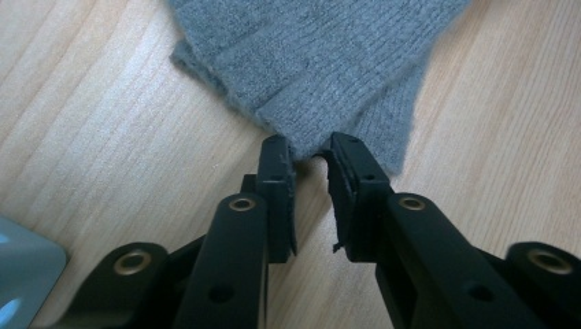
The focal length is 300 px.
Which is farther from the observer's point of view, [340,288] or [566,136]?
[566,136]

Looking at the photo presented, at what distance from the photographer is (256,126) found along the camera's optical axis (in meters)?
0.104

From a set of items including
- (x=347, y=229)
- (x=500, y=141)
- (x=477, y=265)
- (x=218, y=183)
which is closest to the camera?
(x=477, y=265)

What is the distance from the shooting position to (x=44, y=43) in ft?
0.346

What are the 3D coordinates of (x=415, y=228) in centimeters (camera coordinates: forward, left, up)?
(6.4, -2.7, -1.4)

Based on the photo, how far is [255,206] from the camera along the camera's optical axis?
7.1cm

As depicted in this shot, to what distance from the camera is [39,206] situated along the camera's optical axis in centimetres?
9.7

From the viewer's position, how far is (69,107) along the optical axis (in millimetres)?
103

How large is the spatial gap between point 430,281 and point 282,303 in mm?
66

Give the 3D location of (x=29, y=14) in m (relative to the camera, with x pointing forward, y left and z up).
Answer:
(0.106, 0.094, 0.054)

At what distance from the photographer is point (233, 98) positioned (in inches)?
3.96

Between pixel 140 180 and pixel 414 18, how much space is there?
4.69 inches

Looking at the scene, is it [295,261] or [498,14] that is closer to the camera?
[295,261]

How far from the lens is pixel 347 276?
110 mm

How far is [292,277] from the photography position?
10.6 centimetres

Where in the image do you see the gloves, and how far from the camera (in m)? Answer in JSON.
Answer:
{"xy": [315, 62], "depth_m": 0.105}

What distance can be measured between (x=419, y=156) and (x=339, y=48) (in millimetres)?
54

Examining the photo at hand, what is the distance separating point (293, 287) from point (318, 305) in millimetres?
11
